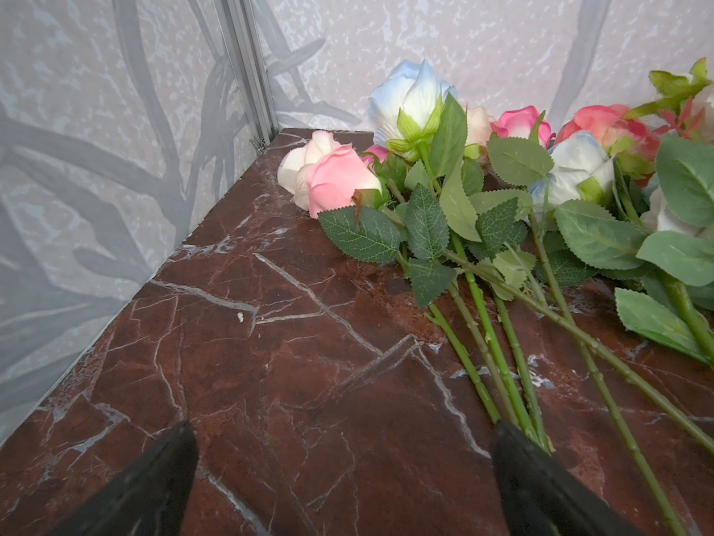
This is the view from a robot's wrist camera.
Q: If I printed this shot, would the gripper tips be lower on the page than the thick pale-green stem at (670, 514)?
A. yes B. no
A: B
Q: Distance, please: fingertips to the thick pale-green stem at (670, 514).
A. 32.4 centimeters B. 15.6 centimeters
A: B
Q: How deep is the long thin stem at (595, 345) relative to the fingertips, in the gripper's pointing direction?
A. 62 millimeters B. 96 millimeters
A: A
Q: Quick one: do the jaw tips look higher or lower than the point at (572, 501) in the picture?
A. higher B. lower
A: A
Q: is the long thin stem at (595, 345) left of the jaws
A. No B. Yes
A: A
